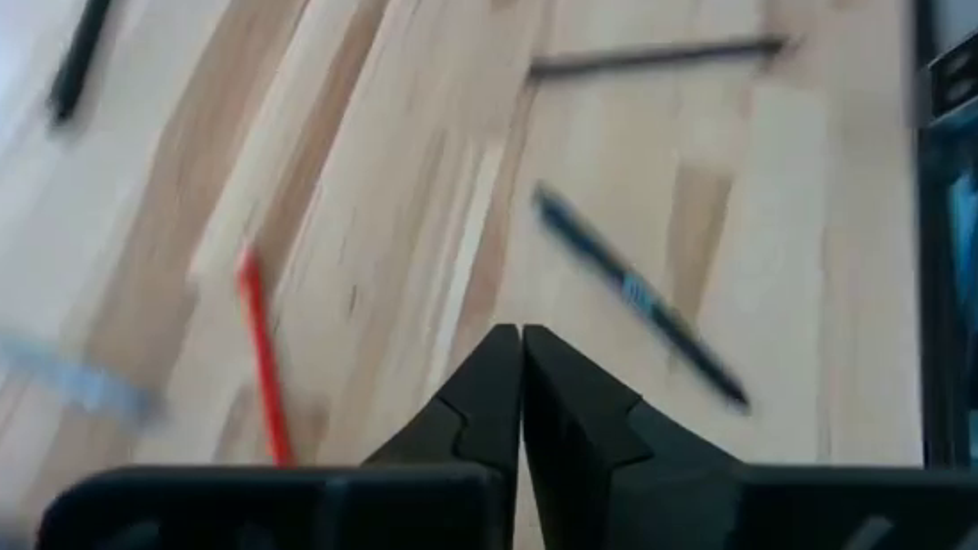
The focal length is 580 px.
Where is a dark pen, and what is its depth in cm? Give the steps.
Pixel: (636, 292)
Edge pixels: (535, 192), (748, 404)
Size in pixels = sqrt((748 - 535)^2 + (404 - 192)^2) = 301 px
Real size: about 14.5 cm
Distance = focal length * real size / size in pixels = 580 * 14.5 / 301 = 27.9 cm
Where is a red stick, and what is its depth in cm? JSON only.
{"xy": [264, 365], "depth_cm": 25.9}
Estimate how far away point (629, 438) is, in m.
0.06
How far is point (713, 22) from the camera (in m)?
0.35
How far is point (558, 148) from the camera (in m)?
0.31
